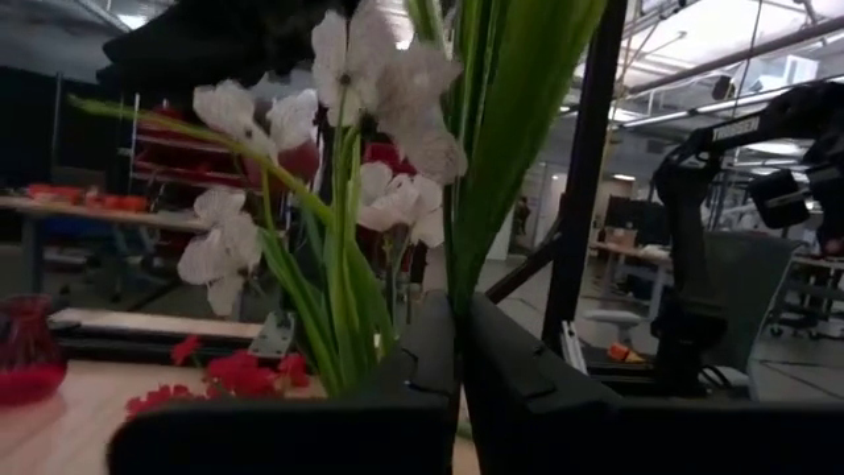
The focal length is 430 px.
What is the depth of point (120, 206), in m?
2.638
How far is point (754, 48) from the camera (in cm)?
346.4
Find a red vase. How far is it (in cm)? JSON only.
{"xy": [33, 363], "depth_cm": 44.4}
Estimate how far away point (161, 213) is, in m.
2.752
